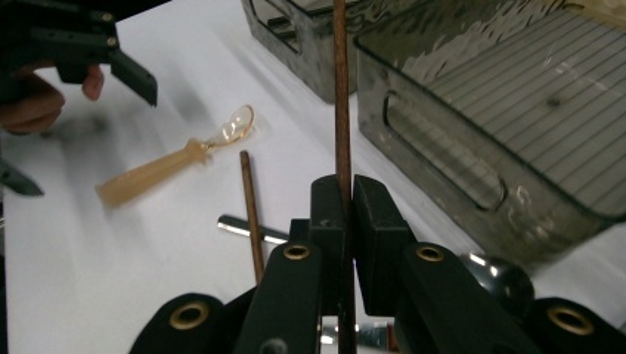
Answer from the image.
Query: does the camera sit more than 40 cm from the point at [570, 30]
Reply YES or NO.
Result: NO
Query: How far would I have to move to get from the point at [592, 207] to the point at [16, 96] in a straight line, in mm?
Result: approximately 383 mm
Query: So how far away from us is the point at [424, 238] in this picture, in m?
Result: approximately 0.191 m
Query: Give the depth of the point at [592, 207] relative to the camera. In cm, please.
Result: approximately 18.8 cm
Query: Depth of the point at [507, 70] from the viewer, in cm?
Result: approximately 26.1 cm
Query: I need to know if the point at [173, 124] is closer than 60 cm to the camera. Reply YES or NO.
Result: YES
